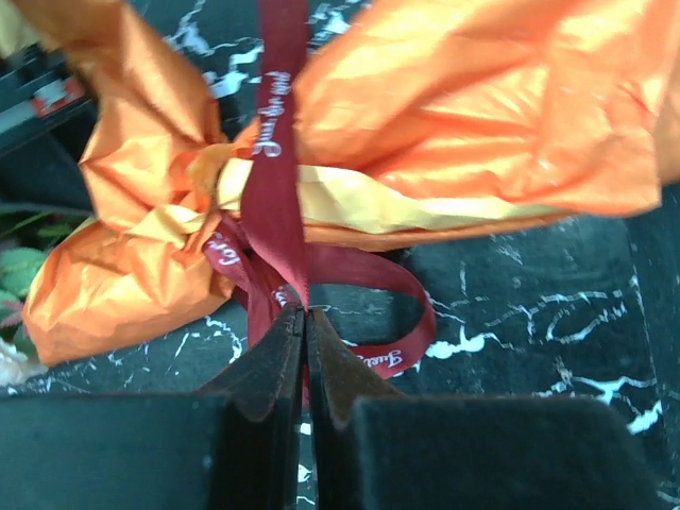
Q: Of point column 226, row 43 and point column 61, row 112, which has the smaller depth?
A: point column 61, row 112
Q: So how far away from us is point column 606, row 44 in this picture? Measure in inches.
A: 6.3
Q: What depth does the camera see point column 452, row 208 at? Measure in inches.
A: 6.9
